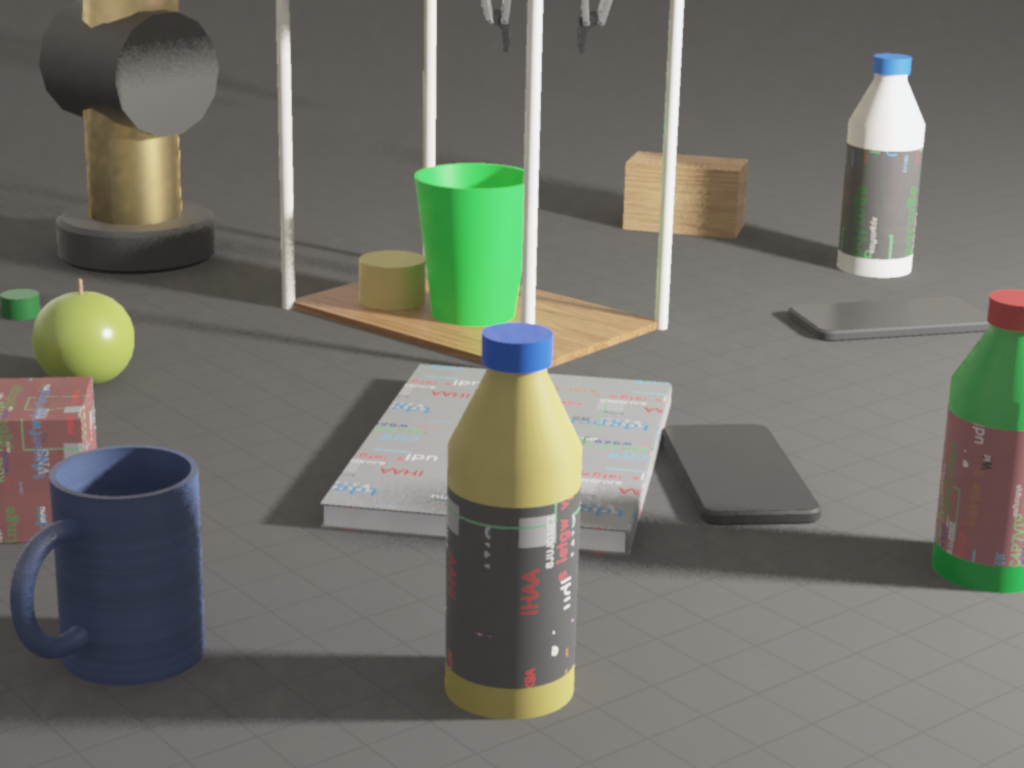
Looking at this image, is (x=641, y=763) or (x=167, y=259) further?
(x=167, y=259)

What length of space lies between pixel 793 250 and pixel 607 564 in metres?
0.687

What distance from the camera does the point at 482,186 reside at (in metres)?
1.352

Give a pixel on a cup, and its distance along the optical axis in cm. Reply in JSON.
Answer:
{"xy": [472, 240], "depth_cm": 128.6}

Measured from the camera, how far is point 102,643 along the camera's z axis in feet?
2.628

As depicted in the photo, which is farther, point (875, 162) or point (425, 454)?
point (875, 162)

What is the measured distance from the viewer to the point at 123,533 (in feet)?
2.571

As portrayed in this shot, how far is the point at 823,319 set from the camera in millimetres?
1342

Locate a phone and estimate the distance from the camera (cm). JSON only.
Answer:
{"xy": [739, 475], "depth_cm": 104.2}

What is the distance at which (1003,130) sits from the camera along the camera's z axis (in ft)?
6.943

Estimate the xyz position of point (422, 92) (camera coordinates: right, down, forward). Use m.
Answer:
(-0.113, -0.369, 2.279)

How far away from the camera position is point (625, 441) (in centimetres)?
107.2

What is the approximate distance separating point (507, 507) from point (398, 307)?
0.612m

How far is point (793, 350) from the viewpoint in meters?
1.296

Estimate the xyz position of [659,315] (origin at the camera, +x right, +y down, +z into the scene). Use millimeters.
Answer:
(109, -51, 1334)

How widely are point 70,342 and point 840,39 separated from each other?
1904 millimetres

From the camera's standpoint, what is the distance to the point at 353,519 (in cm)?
97.5

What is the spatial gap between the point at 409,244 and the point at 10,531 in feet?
2.184

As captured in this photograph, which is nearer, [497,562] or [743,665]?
[497,562]
